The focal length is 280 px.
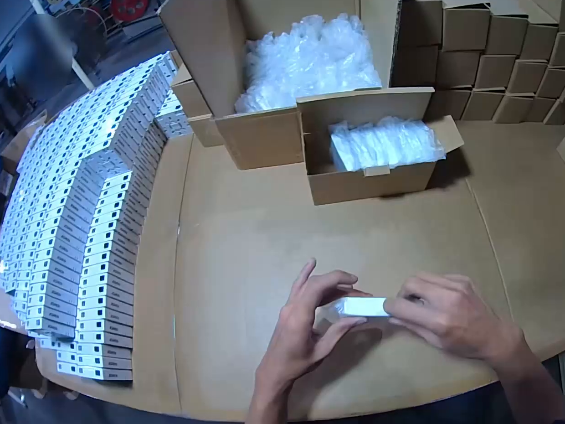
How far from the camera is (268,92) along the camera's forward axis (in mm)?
526

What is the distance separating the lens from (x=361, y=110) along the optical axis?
0.45 m

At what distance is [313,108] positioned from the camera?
0.47m

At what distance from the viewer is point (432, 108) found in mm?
505

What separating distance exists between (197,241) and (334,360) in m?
0.34

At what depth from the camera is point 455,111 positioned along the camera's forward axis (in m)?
0.52

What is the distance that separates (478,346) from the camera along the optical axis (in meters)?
0.20

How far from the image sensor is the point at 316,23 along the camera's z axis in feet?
1.74

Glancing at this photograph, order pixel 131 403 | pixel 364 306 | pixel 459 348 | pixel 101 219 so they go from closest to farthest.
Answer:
1. pixel 459 348
2. pixel 364 306
3. pixel 131 403
4. pixel 101 219

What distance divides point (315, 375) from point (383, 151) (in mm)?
370

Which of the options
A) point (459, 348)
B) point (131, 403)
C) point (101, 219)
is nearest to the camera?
point (459, 348)

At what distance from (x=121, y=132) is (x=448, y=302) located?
2.108 feet

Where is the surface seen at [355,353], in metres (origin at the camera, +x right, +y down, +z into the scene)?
(0.104, 0.215, 0.379)

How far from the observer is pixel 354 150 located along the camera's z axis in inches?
17.24

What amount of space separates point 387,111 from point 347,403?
48.2 centimetres

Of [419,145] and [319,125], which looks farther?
[319,125]

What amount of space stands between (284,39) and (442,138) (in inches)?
16.90

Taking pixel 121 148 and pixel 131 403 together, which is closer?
pixel 131 403

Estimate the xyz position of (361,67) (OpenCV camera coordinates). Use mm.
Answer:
(145, -295, 498)

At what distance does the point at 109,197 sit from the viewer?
53.6 centimetres

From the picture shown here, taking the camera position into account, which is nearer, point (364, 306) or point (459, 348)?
point (459, 348)

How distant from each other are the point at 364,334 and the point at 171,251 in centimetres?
39.8

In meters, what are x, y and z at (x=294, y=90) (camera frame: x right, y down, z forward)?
(0.014, -0.228, 0.493)
